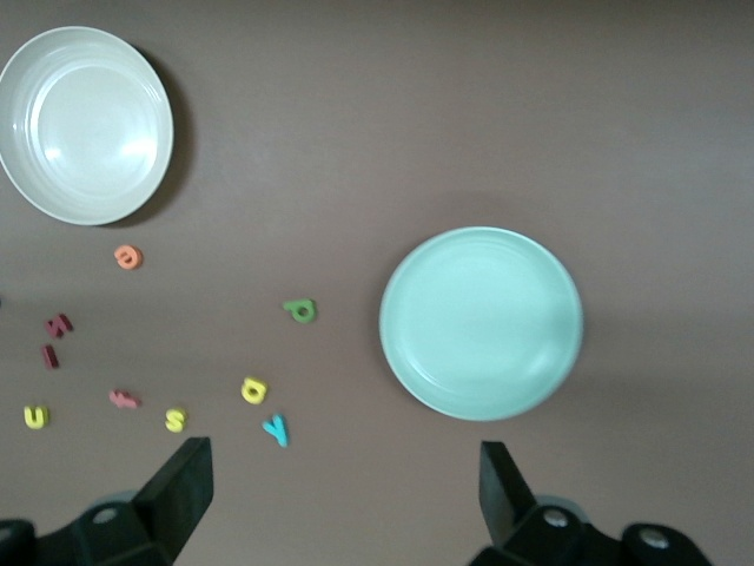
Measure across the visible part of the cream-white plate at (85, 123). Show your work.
True size ≈ 20.2 cm
Opposite edges: (87, 27), (87, 225)
Size in the image = 225 - 27 = 198 px
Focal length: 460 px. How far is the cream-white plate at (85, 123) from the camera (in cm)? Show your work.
Depth = focal length * true size / size in the image = 460 * 20.2 / 198 = 46.9 cm
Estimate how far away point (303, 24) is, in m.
0.47
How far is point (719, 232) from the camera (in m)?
0.45
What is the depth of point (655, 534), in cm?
9.5
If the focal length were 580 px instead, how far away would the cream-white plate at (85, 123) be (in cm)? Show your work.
Depth = focal length * true size / size in the image = 580 * 20.2 / 198 = 59.2 cm
